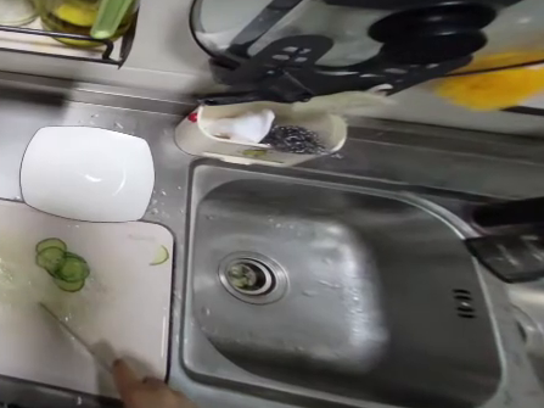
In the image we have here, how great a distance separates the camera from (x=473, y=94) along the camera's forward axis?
606 millimetres

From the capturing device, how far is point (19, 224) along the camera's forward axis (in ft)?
1.535

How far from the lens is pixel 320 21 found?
47.8cm

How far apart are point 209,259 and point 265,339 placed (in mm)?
171

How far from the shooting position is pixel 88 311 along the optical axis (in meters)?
0.491

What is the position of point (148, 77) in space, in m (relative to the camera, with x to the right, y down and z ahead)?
(-0.122, -0.225, 0.553)

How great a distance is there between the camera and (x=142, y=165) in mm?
567

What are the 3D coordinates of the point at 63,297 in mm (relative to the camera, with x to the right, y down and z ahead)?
(-211, 166, 478)

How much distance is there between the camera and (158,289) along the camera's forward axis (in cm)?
54.4

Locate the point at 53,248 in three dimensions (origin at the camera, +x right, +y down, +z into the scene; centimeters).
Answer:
(-22.8, 9.1, 48.3)

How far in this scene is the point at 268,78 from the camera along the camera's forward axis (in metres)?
0.464

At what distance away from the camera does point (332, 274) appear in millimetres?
933

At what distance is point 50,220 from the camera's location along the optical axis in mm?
491
